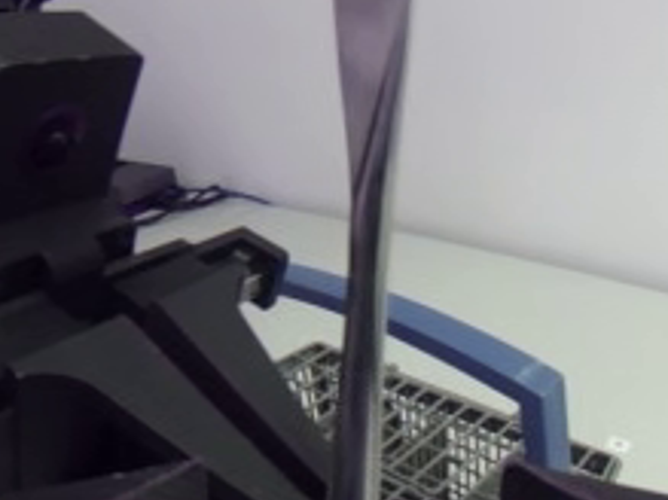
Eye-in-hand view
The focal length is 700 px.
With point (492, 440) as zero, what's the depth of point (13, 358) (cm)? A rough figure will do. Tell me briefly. About -20 cm.
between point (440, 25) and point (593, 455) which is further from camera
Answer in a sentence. It's point (440, 25).
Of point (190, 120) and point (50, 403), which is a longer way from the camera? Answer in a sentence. My answer is point (190, 120).
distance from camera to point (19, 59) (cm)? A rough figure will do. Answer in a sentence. I'd estimate 13 cm.
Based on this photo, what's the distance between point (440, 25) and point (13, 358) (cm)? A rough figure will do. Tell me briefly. Somewhere around 74 cm.
